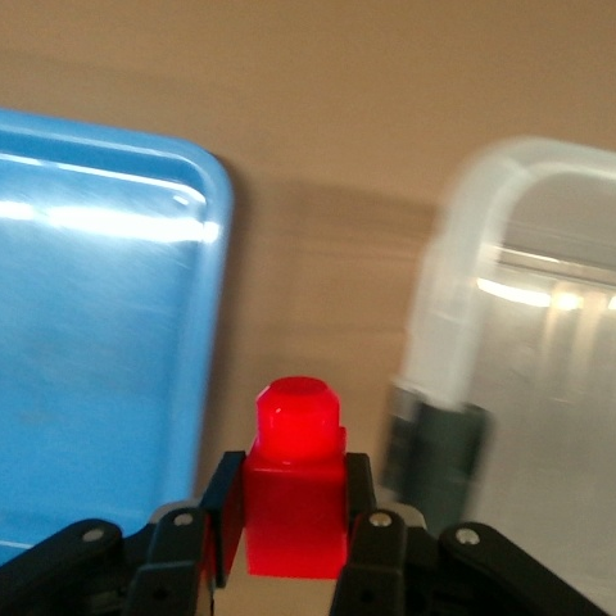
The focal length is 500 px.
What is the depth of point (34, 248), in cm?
34.4
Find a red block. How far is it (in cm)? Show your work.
Position in the image: (293, 467)
Opposite edges: (292, 377), (297, 576)
Size in the image = √((297 - 292)² + (576 - 377)²) = 199 px
Actual size ≈ 6.0 cm
Distance = focal length · actual size / size in the image = 500 · 6.0 / 199 = 15.1 cm
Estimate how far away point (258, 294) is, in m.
0.351
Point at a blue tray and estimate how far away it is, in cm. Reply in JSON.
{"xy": [68, 243], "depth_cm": 34.4}
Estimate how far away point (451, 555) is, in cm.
10.6
